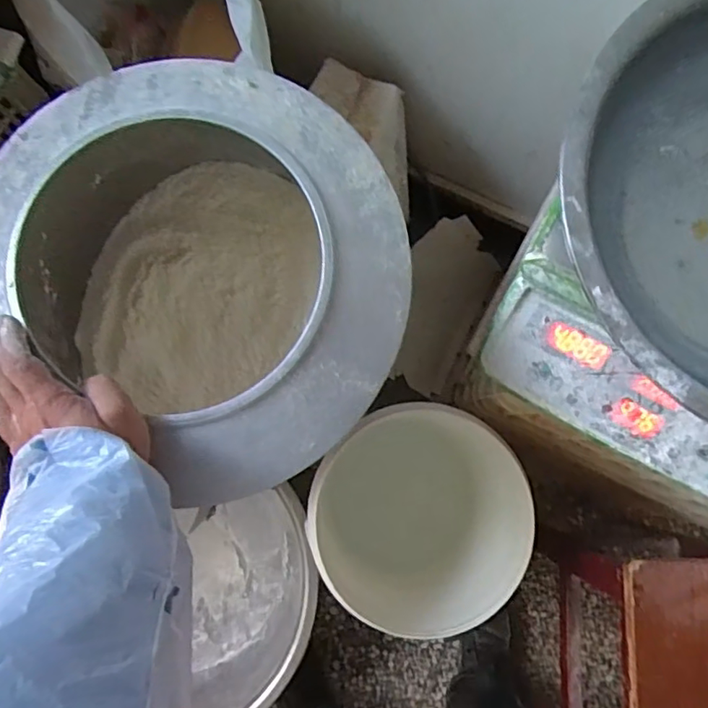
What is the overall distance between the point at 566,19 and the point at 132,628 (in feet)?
2.334

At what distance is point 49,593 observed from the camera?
27.6 cm

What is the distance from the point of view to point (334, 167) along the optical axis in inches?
17.45

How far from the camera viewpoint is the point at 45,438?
0.367 meters

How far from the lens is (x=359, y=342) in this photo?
43.0 cm

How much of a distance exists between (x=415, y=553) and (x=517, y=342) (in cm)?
64.1

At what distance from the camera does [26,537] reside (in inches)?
12.19

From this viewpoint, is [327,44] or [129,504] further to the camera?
[327,44]

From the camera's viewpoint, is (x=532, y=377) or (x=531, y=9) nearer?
(x=532, y=377)

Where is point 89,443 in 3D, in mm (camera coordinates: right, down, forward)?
(-170, 58, 364)

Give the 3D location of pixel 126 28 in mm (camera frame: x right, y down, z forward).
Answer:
(-294, -420, 727)

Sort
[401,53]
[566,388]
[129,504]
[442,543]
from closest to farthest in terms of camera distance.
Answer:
[129,504] < [566,388] < [401,53] < [442,543]

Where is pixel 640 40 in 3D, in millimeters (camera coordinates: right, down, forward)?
(197, -216, 388)

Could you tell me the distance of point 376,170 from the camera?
17.90 inches

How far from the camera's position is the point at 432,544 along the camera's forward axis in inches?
40.59

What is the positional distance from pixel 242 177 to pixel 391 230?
0.247 metres

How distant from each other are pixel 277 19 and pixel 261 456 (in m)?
0.658

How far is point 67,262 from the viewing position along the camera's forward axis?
0.614 metres

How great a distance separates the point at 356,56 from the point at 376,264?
1.703ft

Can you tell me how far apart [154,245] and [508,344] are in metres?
0.404

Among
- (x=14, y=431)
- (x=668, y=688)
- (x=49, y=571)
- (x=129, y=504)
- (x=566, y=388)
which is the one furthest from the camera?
(x=668, y=688)

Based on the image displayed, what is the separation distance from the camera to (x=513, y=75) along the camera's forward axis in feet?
2.380

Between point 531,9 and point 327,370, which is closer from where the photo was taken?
point 327,370
